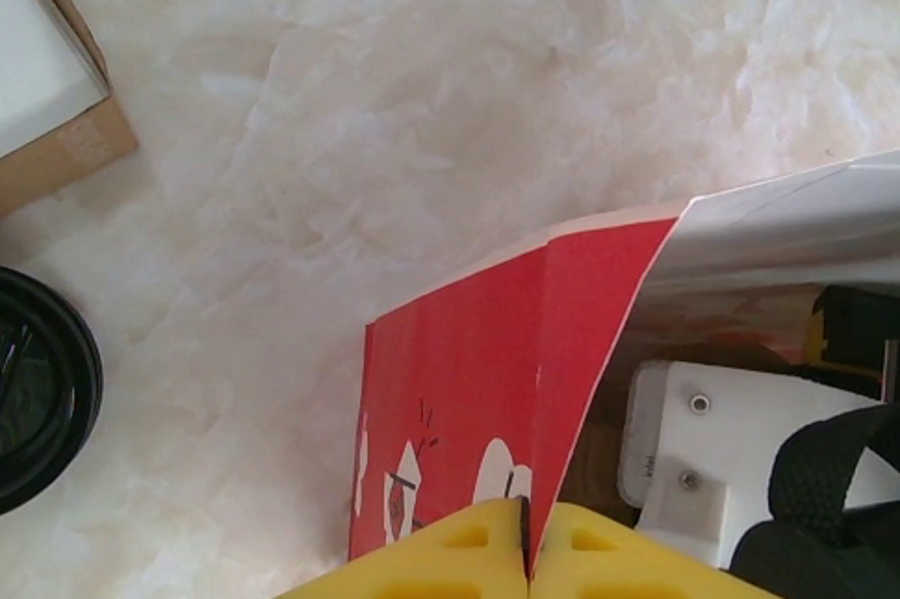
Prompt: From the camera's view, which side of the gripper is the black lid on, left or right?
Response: Left.

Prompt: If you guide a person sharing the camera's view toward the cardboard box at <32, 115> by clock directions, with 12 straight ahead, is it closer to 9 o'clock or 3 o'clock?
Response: 9 o'clock.

